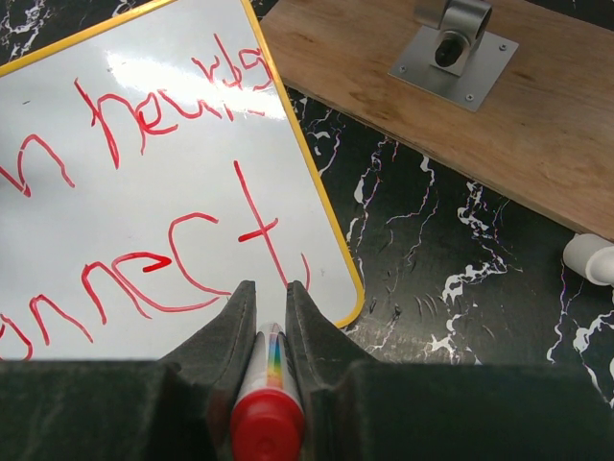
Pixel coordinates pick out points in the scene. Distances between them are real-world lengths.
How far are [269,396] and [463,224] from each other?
36.3 cm

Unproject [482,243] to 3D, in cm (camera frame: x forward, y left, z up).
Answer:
(39.1, -15.9, -1.2)

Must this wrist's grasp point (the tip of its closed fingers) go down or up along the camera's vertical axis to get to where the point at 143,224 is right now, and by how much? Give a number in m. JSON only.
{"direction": "up", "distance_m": 0.025}

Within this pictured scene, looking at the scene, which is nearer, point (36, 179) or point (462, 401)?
point (462, 401)

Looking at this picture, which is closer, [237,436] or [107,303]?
[237,436]

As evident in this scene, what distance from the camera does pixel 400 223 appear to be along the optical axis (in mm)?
403

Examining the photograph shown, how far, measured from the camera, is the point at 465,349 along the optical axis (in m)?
0.358

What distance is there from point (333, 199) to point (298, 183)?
10.6 cm

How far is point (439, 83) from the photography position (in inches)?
17.37

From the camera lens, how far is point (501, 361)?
1.158 ft

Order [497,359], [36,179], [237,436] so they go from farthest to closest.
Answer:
[497,359] > [36,179] > [237,436]

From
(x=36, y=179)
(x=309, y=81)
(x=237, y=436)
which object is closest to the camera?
(x=237, y=436)

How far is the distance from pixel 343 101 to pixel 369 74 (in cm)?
4.4

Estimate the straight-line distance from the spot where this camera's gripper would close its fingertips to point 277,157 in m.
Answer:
0.180

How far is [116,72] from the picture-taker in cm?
28.6

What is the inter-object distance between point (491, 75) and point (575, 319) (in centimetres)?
24.9

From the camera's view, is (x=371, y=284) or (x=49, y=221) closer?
(x=49, y=221)

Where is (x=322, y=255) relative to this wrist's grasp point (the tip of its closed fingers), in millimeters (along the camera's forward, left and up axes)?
(181, -25, 1)

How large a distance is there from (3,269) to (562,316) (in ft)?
1.480

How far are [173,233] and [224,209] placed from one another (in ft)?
0.143

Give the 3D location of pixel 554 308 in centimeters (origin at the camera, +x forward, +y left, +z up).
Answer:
(36.6, -20.9, -6.6)

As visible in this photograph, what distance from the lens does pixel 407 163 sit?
42.7cm

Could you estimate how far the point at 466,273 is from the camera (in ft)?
1.252

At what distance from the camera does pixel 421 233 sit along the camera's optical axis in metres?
0.398

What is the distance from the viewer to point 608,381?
34.2cm

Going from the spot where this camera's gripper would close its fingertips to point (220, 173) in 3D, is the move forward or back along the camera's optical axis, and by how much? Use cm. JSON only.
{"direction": "forward", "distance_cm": 15.9}

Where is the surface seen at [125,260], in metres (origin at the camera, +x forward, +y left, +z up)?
(0.308, 0.139, -0.023)
